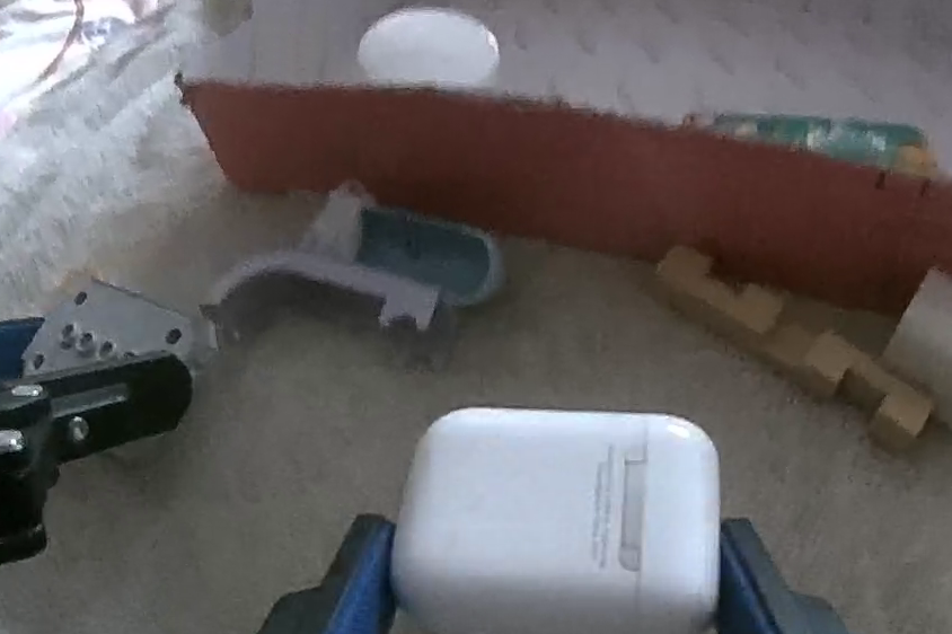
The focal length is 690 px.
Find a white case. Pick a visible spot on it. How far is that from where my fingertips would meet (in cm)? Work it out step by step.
Where the fingertips would meet: pixel (551, 544), depth ≈ 12.9 cm
White case: pixel (566, 531), depth ≈ 10.4 cm
Ahead = object depth − fingertip depth = 10.4 − 12.9 = -2.5 cm
Right of the fingertips ≈ 0.2 cm
Down from the fingertips ≈ -0.9 cm
Distance = √(ahead² + right² + down²) = √((-2.5)² + 0.2² + (-0.9)²) = 2.7 cm
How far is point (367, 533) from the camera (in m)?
0.11
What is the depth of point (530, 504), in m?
0.11
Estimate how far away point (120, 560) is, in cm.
15.0
